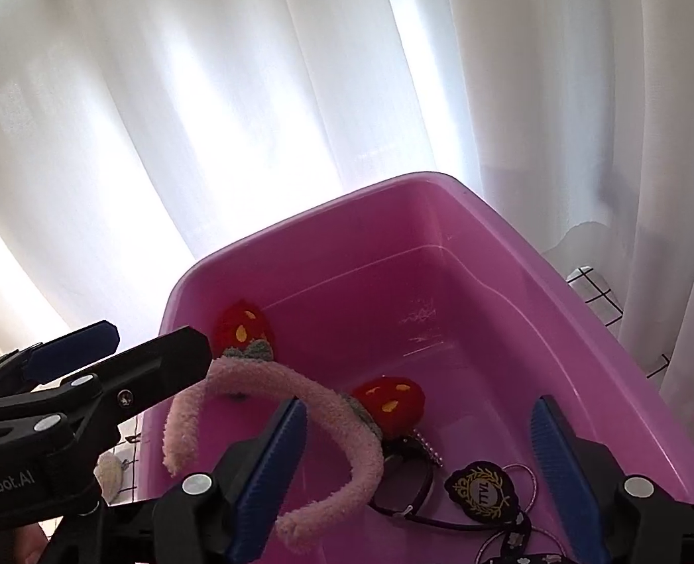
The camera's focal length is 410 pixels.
Question: is point (462,17) nearer to camera compared to point (274,435)
Write 1 for yes and 0 for no.
Answer: 0

Question: is point (448,368) behind point (649,454) depth-wise
Write 1 for yes and 0 for no.
Answer: 1

Question: quick check: point (525,509) or point (206,106) closer to cam?
Answer: point (525,509)

Question: How far back from the lens is point (294,301)?
Answer: 35.9cm

Question: Let me check the distance from point (448,368) to point (206,106).
Answer: 33.7cm

